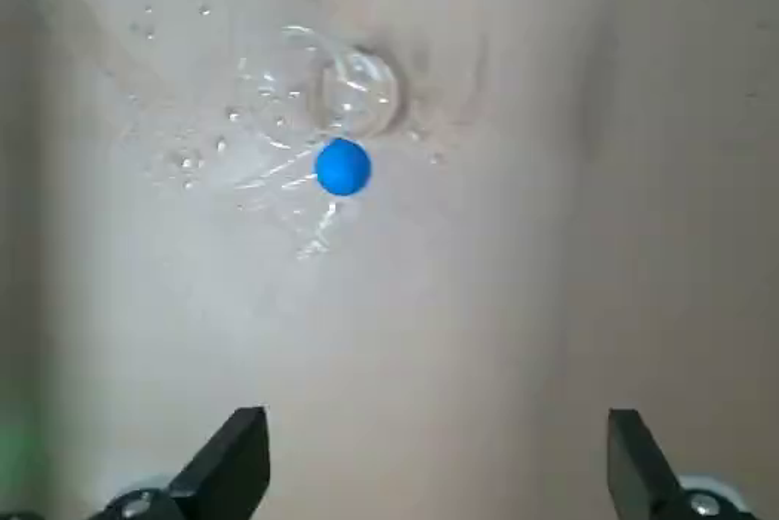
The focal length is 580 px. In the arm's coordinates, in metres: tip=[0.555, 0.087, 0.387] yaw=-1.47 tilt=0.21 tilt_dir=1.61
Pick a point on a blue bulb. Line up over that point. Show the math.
Blue bulb: pixel (342, 167)
Spot straight below the gripper: (553, 231)
Gap right in the image ≈ -0.108 m
Gap up in the image ≈ 0.063 m
Image right, in the arm's axes = (cos(yaw), sin(yaw)) = (cos(-1.47), sin(-1.47)) = (0.101, -0.995)
Image up, in the arm's axes = (-sin(yaw), cos(yaw)) = (0.995, 0.101)
Move = gap right × image right + gap up × image up = -0.108 × (0.101, -0.995) + 0.063 × (0.995, 0.101) = (0.052, 0.114) m
Goal = tip + move = (0.555, 0.087) + (0.052, 0.114) = (0.607, 0.201) m
Distance to move = √(0.052² + 0.114²) = 0.125 m
Already lined up (within 0.02 m)? 0.125 ≥ 0.02, so no
